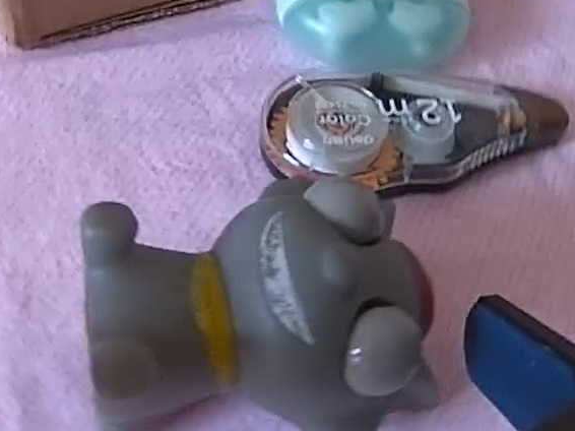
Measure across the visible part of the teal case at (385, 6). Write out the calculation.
True size ≈ 5.7 cm
Endpoints: (276, 6), (467, 6)
Size in the image = 467 − 276 = 191 px
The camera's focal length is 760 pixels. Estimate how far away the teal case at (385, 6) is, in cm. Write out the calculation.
Depth = focal length × true size ÷ size in the image = 760 × 5.7 ÷ 191 = 22.7 cm
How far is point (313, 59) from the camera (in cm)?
22.1
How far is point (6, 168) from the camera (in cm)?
19.6
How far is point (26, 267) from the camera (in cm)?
17.6
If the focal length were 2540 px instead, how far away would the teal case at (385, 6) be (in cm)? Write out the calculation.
Depth = focal length × true size ÷ size in the image = 2540 × 5.7 ÷ 191 = 75.8 cm
